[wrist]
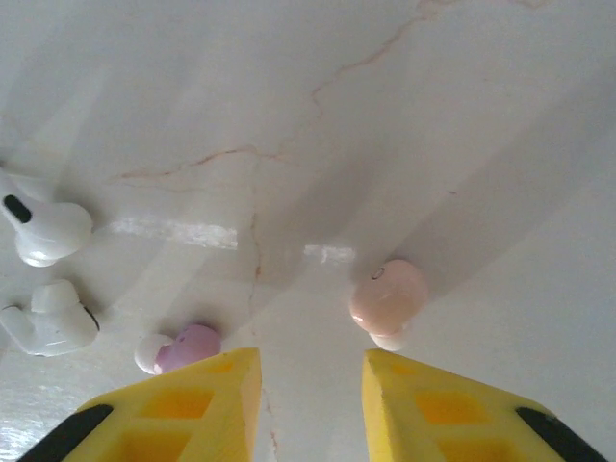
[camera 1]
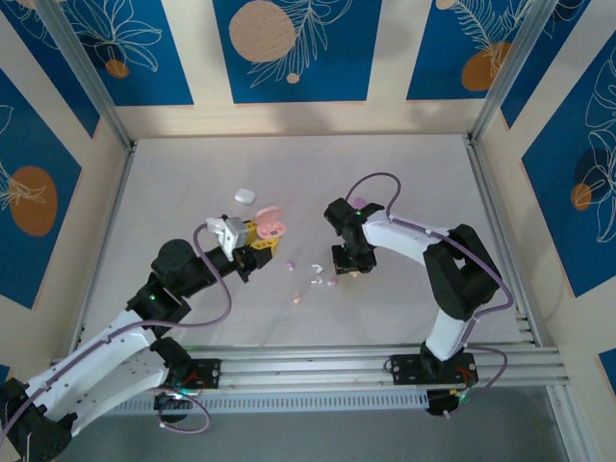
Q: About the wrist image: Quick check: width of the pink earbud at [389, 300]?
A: 1.7 cm.
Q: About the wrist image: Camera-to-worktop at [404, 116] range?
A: 8.6 cm.
